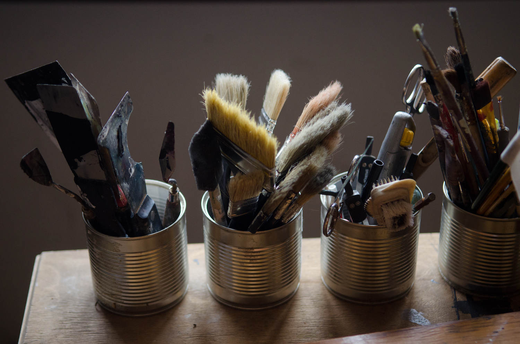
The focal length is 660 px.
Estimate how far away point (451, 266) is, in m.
0.741
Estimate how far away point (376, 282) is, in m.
0.707
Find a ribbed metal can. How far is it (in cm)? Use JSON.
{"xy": [141, 264], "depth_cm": 67.9}
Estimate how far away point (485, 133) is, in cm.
67.6
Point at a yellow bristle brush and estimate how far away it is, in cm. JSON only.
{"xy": [241, 128], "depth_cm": 62.2}
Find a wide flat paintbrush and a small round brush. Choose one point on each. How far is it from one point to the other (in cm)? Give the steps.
Wide flat paintbrush: at (208, 167), depth: about 63.3 cm
Small round brush: at (274, 98), depth: about 69.6 cm
Offset in the image plane: about 9.8 cm
Depth offset = 69.6 - 63.3 = 6.3 cm
Distance = sqrt(offset in the image plane^2 + depth offset^2) = sqrt(9.8^2 + 6.3^2) = 11.7 cm
